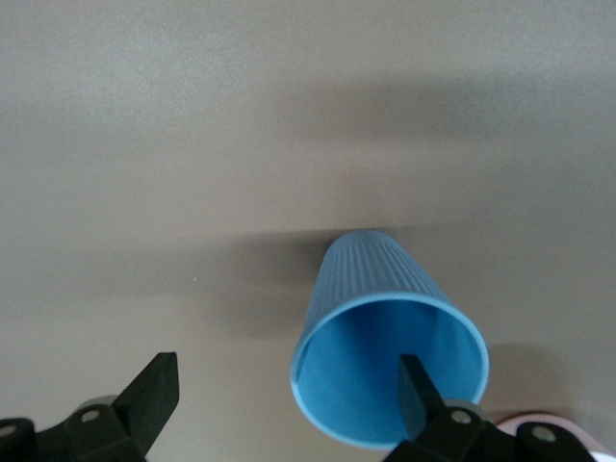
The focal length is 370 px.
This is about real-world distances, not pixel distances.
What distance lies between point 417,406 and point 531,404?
0.780 feet

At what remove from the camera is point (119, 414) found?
0.11m

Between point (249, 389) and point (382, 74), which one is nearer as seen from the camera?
point (382, 74)

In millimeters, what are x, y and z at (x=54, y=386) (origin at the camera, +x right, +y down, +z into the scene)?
(-198, 117, 285)

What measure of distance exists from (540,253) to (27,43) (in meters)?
0.34

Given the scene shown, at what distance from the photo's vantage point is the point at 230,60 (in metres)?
0.21

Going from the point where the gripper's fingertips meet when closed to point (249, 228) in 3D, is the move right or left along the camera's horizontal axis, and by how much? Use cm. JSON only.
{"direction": "left", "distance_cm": 2.9}

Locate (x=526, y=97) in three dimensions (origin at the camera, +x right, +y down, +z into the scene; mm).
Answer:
(126, -80, 216)

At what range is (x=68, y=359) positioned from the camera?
277 millimetres

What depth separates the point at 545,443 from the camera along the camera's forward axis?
0.09m

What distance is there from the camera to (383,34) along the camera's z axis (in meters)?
0.20

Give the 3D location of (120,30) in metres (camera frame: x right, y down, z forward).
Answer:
(-0.104, -0.112, 0.202)

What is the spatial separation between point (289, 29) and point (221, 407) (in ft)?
0.89

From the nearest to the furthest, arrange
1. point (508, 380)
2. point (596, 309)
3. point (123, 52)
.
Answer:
point (123, 52) → point (596, 309) → point (508, 380)

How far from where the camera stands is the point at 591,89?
8.45 inches

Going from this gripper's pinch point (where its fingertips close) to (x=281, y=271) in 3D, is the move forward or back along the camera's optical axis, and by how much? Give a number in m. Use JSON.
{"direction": "forward", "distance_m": 0.089}

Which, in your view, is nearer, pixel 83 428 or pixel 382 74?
pixel 83 428

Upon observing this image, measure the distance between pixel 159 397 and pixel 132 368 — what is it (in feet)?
0.57

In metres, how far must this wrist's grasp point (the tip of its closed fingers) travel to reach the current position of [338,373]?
0.04

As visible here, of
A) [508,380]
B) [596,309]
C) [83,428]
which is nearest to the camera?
[83,428]

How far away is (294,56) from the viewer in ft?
0.68

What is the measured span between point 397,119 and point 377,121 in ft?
0.04

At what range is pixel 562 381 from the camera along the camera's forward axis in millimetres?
287

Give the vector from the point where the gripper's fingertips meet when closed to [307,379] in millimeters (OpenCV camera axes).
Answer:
(9, 2, 2)

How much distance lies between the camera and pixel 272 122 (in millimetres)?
219

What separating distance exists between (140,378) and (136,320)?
0.508 feet

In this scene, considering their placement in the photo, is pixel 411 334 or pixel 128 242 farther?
pixel 128 242
